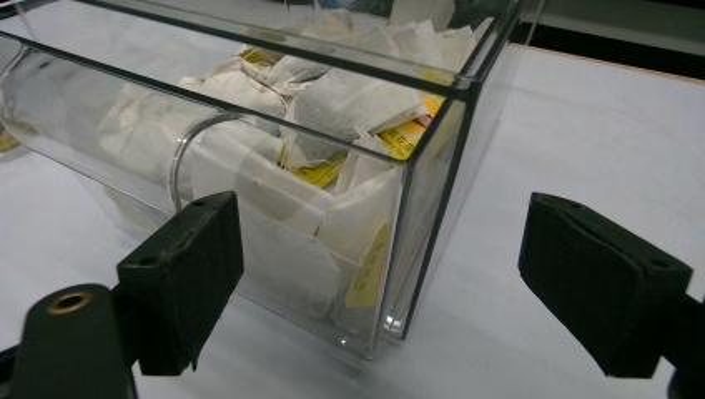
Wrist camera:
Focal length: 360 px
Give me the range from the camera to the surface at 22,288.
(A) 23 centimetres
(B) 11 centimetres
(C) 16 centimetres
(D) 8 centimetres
(C) 16 centimetres

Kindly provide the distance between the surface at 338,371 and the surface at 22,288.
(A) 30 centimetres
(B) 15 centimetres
(B) 15 centimetres

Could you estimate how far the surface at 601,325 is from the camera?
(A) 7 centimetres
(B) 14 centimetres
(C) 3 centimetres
(A) 7 centimetres

